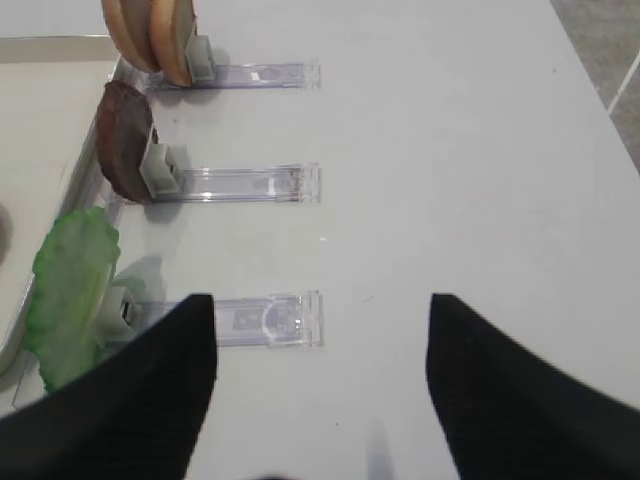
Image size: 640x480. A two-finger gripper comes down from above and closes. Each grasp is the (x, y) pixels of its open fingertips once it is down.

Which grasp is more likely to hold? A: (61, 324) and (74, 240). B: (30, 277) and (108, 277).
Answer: B

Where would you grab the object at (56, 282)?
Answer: [[19, 283], [117, 276]]

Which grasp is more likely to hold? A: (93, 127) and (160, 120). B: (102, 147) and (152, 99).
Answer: A

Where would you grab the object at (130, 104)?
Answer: [[92, 128], [160, 121]]

